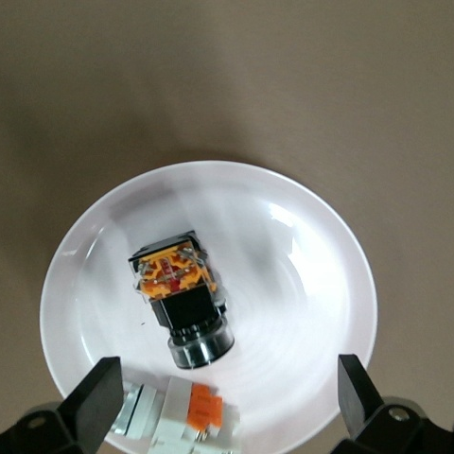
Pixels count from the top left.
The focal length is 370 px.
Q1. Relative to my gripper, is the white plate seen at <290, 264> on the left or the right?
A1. My answer: right.

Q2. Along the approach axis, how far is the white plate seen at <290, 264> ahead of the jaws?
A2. 49 millimetres forward.

